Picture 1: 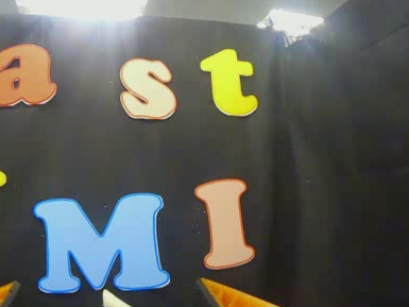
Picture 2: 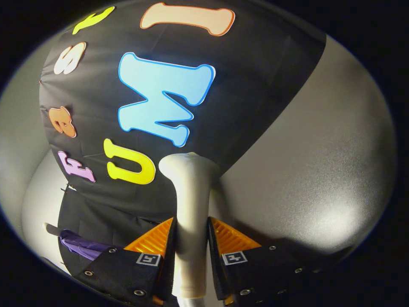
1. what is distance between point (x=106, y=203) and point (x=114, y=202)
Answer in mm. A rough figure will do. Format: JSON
{"estimate_mm": 118}
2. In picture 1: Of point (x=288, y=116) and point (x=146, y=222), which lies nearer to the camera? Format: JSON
{"estimate": "point (x=146, y=222)"}
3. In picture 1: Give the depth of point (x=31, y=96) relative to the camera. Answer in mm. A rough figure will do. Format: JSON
{"estimate_mm": 914}
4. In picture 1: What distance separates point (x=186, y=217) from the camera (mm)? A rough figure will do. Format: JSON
{"estimate_mm": 962}
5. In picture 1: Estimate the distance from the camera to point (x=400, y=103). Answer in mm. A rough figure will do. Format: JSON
{"estimate_mm": 698}
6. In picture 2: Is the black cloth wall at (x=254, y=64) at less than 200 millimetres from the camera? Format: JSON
{"estimate": false}
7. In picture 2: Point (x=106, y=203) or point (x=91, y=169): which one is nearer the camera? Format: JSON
{"estimate": "point (x=91, y=169)"}
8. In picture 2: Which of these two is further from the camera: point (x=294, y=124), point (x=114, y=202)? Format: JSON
{"estimate": "point (x=114, y=202)"}
